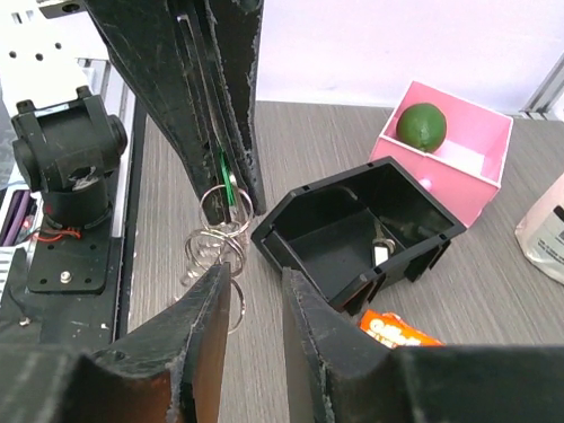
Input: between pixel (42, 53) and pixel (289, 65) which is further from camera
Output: pixel (289, 65)
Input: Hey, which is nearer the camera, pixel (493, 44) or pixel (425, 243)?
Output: pixel (425, 243)
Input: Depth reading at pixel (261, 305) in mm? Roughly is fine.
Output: approx. 436 mm
